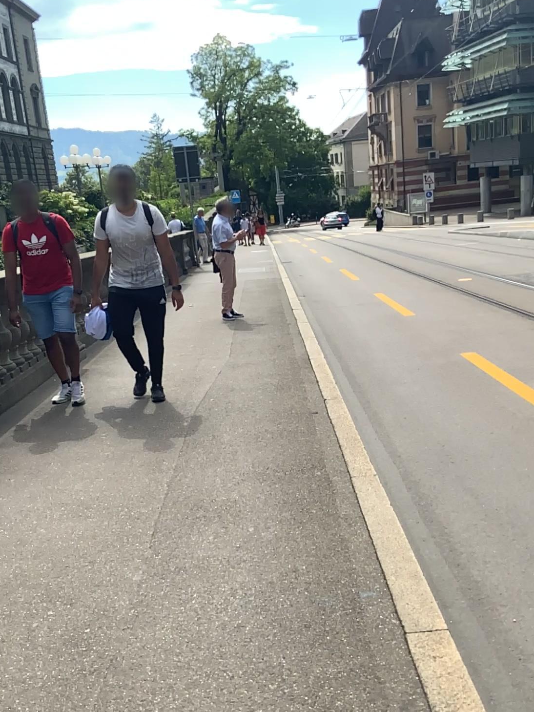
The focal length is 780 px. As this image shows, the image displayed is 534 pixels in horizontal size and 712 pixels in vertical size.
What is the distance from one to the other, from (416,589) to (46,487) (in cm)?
250

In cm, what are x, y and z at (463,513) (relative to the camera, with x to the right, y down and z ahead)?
(103, 82, 403)

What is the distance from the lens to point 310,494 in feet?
13.8

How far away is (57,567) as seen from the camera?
3.47 metres

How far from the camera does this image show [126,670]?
260cm

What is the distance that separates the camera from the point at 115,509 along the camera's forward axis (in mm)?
4186

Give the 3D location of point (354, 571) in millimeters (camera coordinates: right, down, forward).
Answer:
(367, 912, 3242)

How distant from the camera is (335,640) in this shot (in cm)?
269

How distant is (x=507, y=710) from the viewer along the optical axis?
2351mm

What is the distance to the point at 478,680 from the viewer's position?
2.52 metres

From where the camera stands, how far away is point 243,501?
4168mm

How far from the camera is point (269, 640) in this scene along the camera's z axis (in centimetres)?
273

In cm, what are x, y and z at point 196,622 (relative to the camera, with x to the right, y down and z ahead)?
(-27, 101, 290)
